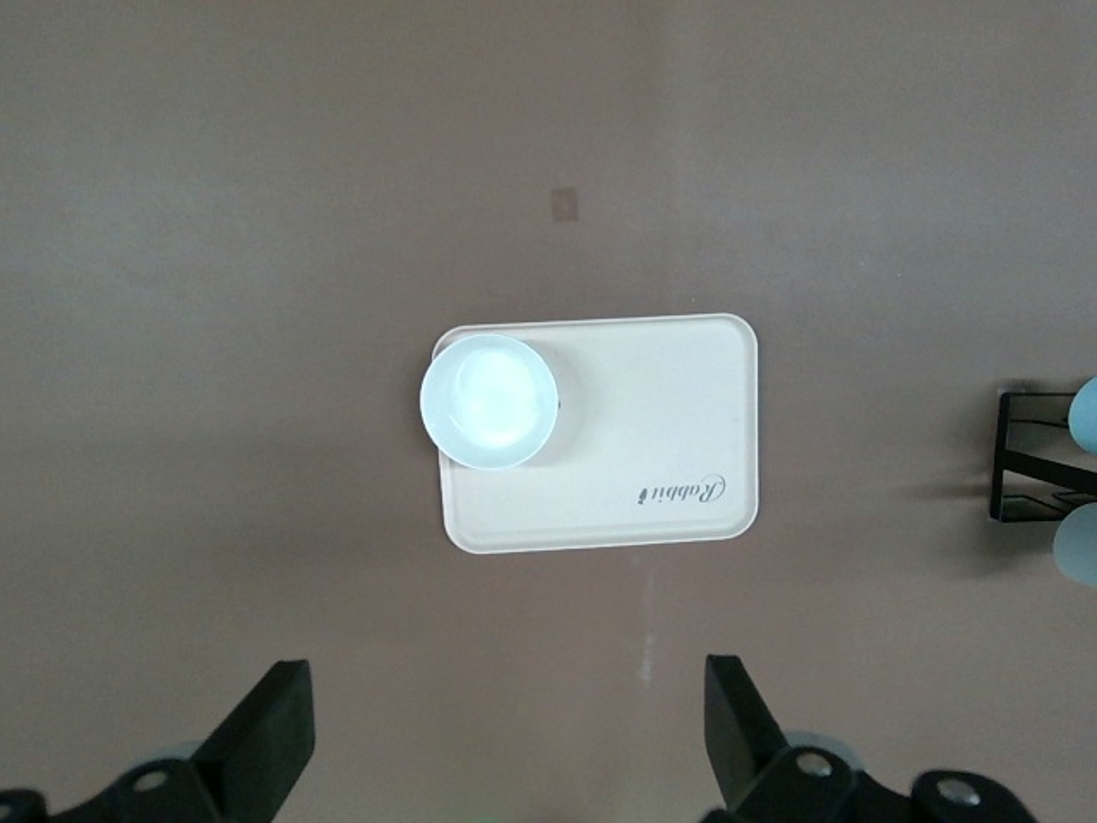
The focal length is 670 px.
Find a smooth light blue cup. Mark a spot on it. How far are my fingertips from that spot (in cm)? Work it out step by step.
Where the fingertips would meet: at (512, 670), depth ≈ 16.4 cm
Smooth light blue cup: at (489, 402), depth ≈ 61.2 cm
Ahead = object depth − fingertip depth = 61.2 − 16.4 = 44.8 cm
Right of the fingertips ≈ -4.9 cm
Down from the fingertips ≈ -7.8 cm
Straight-line distance = √(ahead² + right² + down²) = √(44.8² + (-4.9)² + (-7.8)²) = 45.7 cm
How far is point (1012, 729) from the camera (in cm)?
70.6
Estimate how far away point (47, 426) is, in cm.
61.8
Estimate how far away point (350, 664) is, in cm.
66.5
